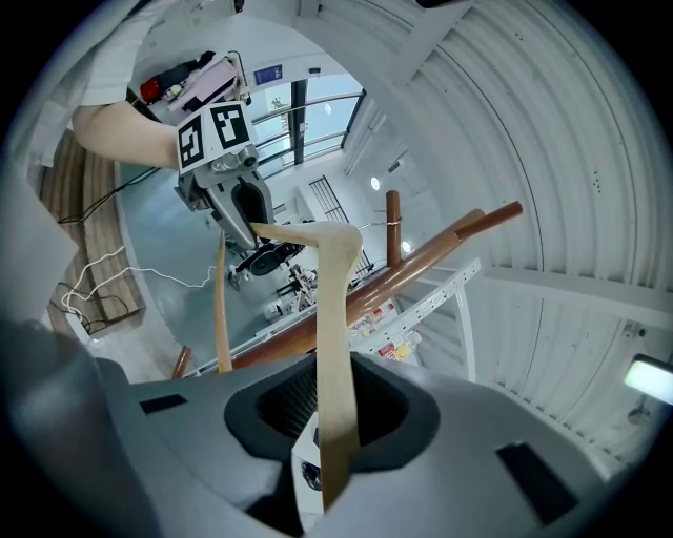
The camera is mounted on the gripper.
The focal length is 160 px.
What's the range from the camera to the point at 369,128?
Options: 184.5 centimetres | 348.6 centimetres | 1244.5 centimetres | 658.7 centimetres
348.6 centimetres
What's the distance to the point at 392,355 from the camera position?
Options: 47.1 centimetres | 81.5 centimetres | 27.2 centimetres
47.1 centimetres
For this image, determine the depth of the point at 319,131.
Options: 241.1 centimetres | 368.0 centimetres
368.0 centimetres
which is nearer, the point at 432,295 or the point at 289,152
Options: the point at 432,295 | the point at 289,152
the point at 432,295
